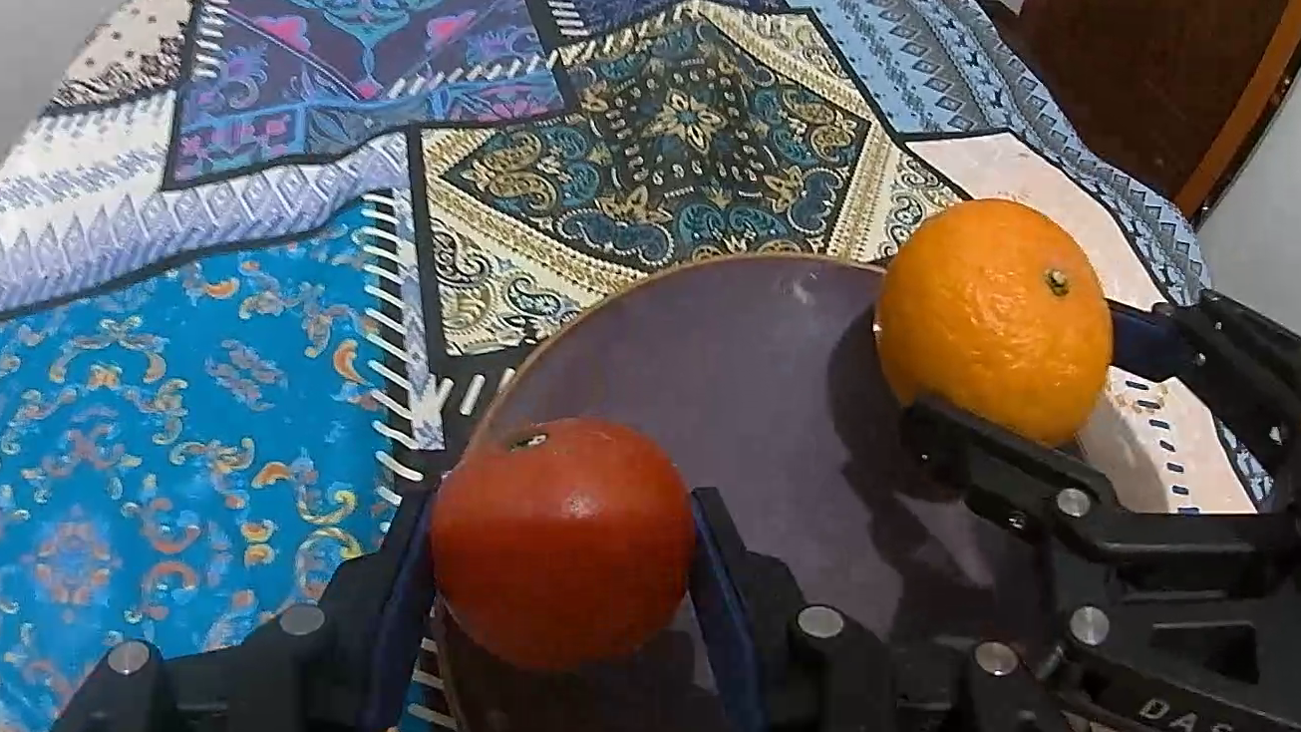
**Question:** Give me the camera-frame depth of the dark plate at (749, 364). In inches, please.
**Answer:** 6.8

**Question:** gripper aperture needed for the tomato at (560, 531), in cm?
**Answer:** 4.5

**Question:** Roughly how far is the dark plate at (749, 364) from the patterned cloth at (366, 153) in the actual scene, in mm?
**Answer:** 183

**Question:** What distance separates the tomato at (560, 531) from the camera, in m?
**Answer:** 0.092

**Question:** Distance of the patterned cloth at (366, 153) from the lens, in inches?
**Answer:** 9.8

